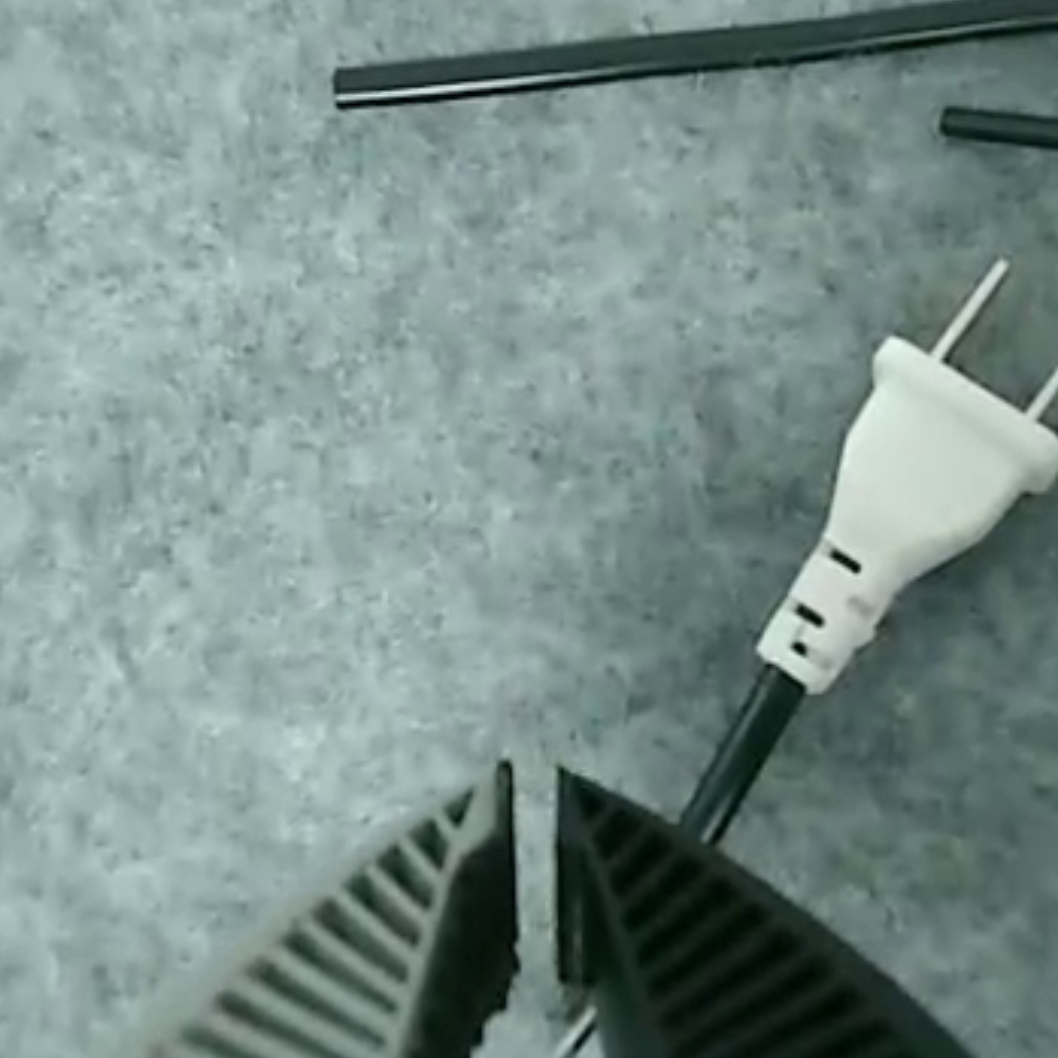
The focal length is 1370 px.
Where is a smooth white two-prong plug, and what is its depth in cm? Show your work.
Pixel: (941, 459)
Edge pixels: (843, 451), (1000, 514)
Size in the image = sqrt((1000 - 843)^2 + (514 - 451)^2) = 169 px
Actual size ≈ 1.9 cm
Depth = focal length * actual size / size in the image = 1370 * 1.9 / 169 = 15.4 cm
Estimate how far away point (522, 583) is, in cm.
17.0
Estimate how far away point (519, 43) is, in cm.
17.7
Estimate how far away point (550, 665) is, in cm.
16.9
